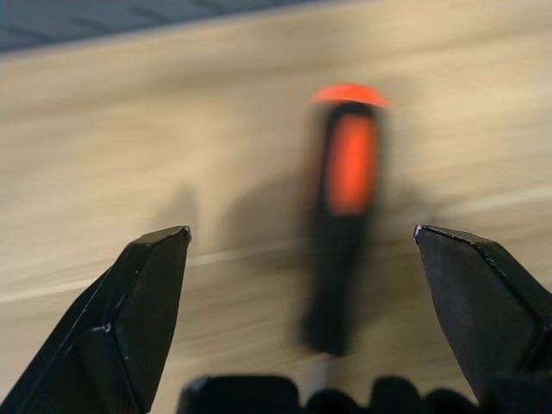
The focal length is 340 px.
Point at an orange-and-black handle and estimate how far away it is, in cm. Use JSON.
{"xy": [348, 157], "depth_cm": 11.0}
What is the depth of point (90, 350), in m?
0.060
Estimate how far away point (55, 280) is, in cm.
12.2
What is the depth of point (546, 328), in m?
0.060
